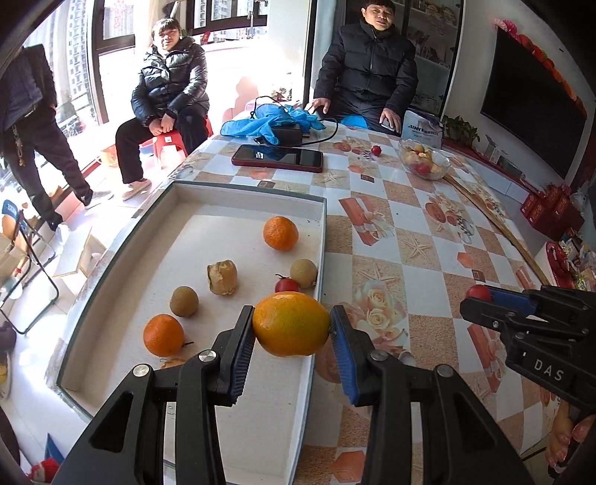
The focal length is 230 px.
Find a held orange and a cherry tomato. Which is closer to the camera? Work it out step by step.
Held orange: pixel (291, 323), depth ≈ 9.6 cm
Cherry tomato: pixel (285, 285), depth ≈ 19.9 cm
Depths: 9.6 < 19.9
Answer: held orange
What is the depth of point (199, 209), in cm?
28.4
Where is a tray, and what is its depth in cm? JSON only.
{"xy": [178, 190], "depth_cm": 27.7}
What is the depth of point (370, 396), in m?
0.061
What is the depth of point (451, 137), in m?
1.586
